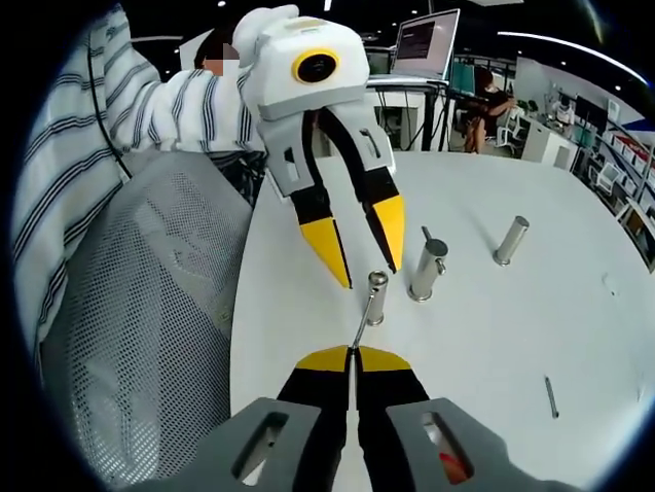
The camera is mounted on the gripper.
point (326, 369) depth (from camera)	8.2 cm
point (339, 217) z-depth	29.2 cm
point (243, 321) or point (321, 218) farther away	point (243, 321)
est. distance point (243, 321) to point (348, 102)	21.4 cm
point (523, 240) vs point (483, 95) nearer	point (523, 240)
